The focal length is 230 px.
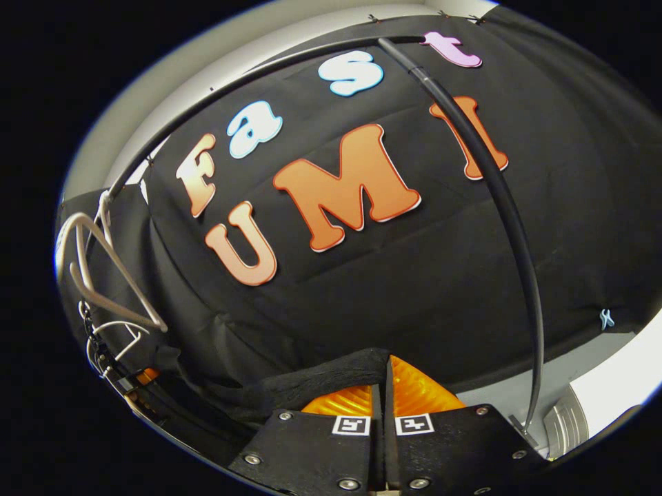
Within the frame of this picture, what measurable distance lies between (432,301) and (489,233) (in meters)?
0.331

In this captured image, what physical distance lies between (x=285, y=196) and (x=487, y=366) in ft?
4.075

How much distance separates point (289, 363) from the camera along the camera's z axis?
0.987 m

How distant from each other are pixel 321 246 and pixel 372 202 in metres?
0.227

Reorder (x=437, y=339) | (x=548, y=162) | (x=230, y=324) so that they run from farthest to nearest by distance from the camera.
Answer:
(x=230, y=324) > (x=437, y=339) > (x=548, y=162)

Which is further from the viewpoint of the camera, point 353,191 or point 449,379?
point 449,379

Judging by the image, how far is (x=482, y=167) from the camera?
14.8 centimetres

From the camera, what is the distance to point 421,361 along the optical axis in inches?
30.77

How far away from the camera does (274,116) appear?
0.658 metres

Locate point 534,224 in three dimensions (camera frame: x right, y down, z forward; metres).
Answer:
(0.679, -0.099, 0.500)

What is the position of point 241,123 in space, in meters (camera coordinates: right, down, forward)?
(-0.398, -0.560, 0.702)

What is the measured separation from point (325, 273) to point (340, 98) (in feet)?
2.268

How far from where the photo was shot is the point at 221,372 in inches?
36.73

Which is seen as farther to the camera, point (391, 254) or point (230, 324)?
point (230, 324)

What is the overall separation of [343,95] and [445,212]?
0.566 meters

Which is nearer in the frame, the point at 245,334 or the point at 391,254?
the point at 391,254

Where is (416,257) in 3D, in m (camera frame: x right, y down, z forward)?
(0.266, 0.035, 0.649)

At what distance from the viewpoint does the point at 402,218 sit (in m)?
0.624

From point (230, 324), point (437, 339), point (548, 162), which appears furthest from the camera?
point (230, 324)

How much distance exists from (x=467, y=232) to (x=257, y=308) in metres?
0.917

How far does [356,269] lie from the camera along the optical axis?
718 millimetres

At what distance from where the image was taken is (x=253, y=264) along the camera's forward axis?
845 mm

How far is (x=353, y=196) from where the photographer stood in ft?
2.078
